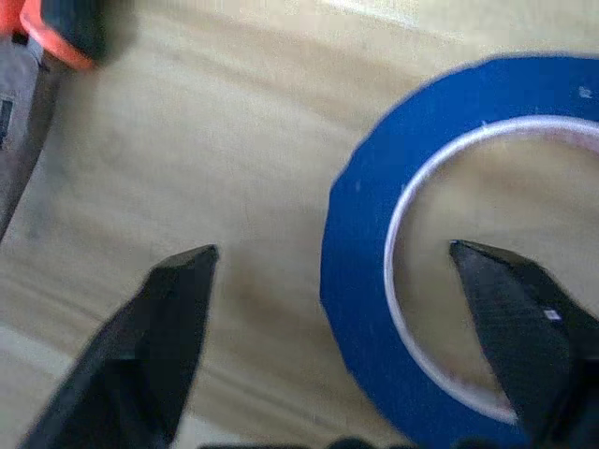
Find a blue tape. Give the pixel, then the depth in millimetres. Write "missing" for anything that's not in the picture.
(360, 271), 99 mm
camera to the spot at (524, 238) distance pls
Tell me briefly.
Around 105 mm.
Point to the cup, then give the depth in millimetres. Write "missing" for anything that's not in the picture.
missing
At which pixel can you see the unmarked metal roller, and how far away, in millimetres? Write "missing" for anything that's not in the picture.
missing
